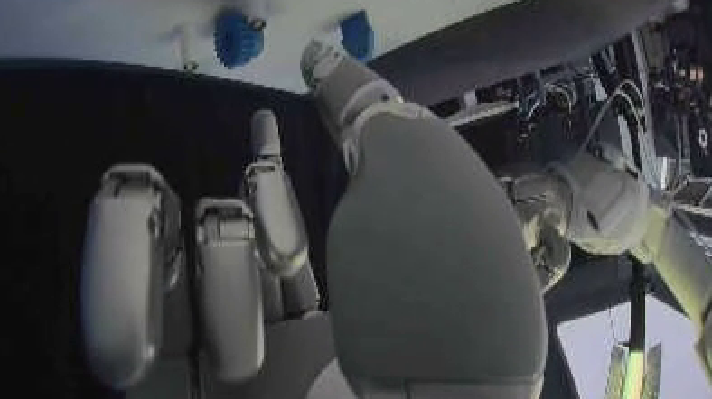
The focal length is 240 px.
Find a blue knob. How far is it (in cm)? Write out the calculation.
Pixel: (239, 40)
Opposite edges: (238, 11), (238, 65)
Apparent size = 65 − 11 = 54 px
Actual size ≈ 2.4 cm
Distance from the camera = focal length × actual size ÷ apparent size = 240 × 2.4 ÷ 54 = 10.7 cm
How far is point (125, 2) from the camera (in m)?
0.076
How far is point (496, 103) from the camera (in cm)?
121.8
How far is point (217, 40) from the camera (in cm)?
11.2
